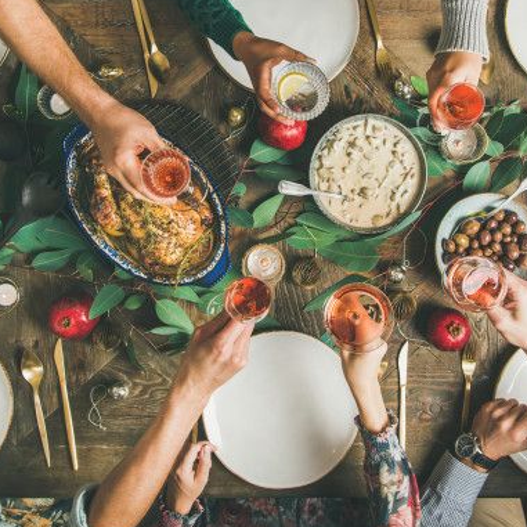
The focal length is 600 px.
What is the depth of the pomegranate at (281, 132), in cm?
127.0
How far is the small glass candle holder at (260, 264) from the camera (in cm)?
131.8
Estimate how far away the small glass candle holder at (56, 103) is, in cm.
131.7
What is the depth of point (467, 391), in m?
1.338
